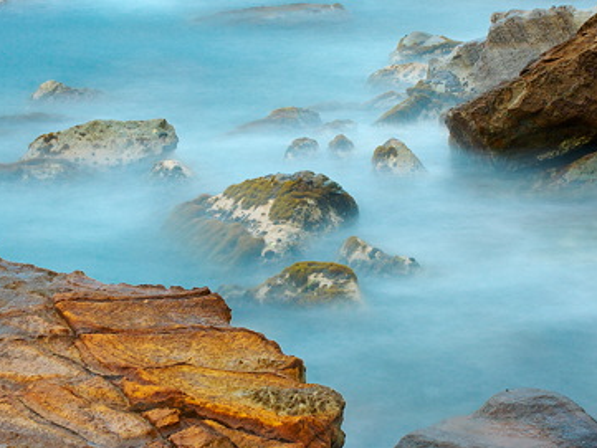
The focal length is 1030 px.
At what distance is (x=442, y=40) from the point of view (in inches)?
634

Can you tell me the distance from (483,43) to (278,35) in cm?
657

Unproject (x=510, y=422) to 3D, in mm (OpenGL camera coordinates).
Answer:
(1012, -948, -4905)

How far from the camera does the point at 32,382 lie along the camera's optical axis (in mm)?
3440

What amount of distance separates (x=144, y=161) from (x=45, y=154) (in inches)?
40.7

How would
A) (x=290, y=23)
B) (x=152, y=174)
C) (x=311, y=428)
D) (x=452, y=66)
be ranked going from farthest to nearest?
(x=290, y=23)
(x=452, y=66)
(x=152, y=174)
(x=311, y=428)

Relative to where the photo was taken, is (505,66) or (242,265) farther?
(505,66)

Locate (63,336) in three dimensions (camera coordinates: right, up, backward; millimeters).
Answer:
(-852, -408, -3744)

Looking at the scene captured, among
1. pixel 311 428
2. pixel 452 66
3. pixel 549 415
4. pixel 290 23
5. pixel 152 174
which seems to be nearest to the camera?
pixel 311 428

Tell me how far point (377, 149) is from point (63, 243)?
329cm

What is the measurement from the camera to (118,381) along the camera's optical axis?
138 inches

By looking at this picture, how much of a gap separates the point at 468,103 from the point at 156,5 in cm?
1318

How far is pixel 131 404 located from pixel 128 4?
1976 cm

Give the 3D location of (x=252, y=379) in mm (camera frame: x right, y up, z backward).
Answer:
(-162, -542, -3592)

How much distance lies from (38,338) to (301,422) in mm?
1028

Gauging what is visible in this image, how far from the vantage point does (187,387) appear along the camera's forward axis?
11.5 ft

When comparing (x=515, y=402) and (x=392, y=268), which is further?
(x=392, y=268)

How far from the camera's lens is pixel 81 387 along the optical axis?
3.43 meters

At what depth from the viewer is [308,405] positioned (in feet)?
11.4

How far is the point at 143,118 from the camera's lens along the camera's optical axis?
46.9 feet

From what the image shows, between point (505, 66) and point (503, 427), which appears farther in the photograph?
point (505, 66)

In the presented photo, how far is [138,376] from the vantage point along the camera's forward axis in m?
3.53

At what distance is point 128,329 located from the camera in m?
3.79
